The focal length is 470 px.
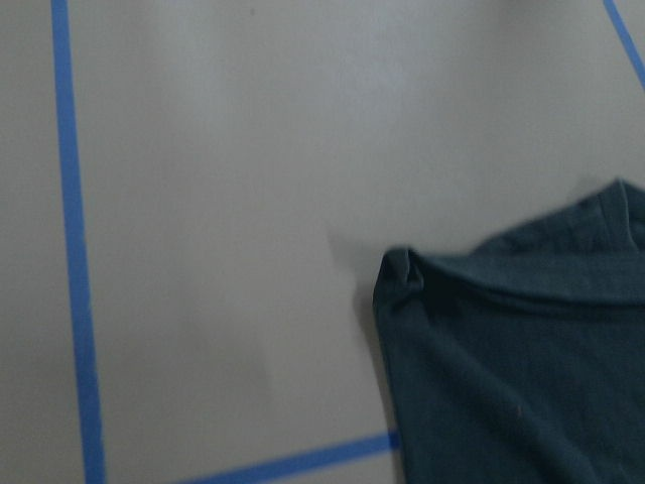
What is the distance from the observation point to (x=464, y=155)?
301 mm

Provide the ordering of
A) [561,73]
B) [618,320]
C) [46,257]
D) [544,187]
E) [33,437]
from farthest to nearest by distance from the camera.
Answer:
[561,73]
[544,187]
[618,320]
[46,257]
[33,437]

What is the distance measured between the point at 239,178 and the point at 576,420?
0.235m

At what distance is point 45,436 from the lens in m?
0.223

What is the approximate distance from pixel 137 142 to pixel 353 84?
0.139 meters

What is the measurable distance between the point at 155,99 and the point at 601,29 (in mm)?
327

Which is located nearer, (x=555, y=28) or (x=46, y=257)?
(x=46, y=257)

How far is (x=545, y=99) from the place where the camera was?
0.325 meters

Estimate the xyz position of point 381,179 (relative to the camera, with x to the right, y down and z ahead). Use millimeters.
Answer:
(36, -40, 288)

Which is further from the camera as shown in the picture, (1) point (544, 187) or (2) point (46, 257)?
(1) point (544, 187)

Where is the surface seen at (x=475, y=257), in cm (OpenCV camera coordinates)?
(9.0, 0.8, 27.9)

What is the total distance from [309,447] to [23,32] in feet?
0.962

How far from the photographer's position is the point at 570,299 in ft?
0.905

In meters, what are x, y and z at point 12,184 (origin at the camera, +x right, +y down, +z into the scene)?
(-0.169, -0.033, 0.255)

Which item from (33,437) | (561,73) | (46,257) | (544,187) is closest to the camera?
(33,437)

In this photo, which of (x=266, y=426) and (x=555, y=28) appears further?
(x=555, y=28)

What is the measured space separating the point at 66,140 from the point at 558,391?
31.3 cm

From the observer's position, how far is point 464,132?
0.307 meters

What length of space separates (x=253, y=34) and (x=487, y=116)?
0.163m

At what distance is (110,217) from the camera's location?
0.258 metres

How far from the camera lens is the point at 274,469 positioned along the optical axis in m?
0.234

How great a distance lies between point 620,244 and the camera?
29.4cm

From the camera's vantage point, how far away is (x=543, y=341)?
0.271 m
